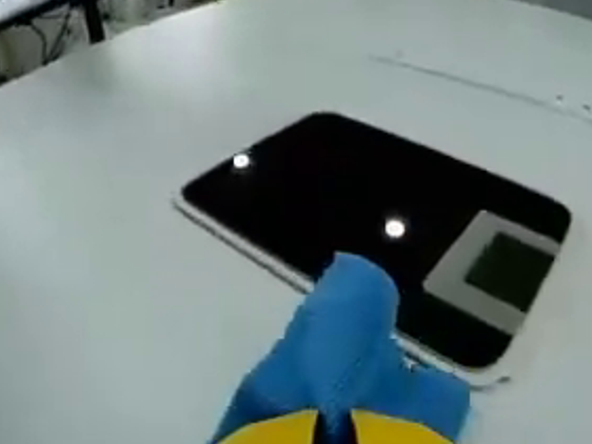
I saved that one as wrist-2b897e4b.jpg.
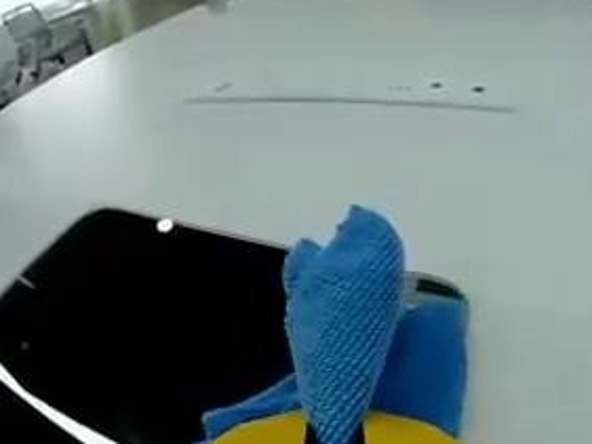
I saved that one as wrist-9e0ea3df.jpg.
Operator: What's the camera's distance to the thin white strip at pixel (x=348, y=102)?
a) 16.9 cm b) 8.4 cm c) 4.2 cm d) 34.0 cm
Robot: d) 34.0 cm
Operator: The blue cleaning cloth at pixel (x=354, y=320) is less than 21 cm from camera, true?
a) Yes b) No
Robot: a) Yes
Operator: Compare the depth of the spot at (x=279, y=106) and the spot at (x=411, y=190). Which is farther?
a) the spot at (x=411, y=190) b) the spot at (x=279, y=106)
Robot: b) the spot at (x=279, y=106)
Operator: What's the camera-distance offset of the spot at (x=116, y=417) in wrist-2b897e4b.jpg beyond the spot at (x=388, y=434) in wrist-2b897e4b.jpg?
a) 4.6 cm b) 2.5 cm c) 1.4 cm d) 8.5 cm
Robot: d) 8.5 cm
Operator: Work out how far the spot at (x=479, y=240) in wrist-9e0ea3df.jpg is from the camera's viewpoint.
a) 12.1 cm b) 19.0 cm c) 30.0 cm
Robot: b) 19.0 cm
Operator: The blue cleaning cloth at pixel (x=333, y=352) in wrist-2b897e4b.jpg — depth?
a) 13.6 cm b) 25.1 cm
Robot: a) 13.6 cm
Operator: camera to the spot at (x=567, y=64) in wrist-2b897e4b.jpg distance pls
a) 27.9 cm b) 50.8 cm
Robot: b) 50.8 cm
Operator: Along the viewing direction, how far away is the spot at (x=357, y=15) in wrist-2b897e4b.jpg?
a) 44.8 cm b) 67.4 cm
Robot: b) 67.4 cm
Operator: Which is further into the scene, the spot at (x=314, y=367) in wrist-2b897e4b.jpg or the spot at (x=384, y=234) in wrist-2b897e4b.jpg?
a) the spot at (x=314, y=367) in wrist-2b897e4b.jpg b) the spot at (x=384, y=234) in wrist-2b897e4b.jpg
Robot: b) the spot at (x=384, y=234) in wrist-2b897e4b.jpg
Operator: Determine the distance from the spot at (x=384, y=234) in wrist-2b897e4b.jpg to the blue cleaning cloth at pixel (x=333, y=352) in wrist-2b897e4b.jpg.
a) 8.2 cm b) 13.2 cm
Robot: b) 13.2 cm
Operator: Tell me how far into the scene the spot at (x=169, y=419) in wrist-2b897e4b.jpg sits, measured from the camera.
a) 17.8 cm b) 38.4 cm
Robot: a) 17.8 cm
